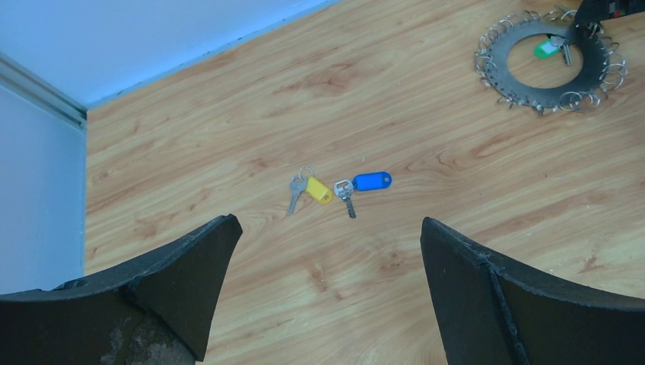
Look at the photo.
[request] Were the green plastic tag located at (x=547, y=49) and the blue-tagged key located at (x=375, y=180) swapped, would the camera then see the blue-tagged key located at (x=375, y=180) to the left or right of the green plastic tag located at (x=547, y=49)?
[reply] right
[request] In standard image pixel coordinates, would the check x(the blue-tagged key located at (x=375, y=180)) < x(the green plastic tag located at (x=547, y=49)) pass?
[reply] yes
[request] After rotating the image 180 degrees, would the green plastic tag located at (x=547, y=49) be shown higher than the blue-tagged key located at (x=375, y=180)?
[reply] no
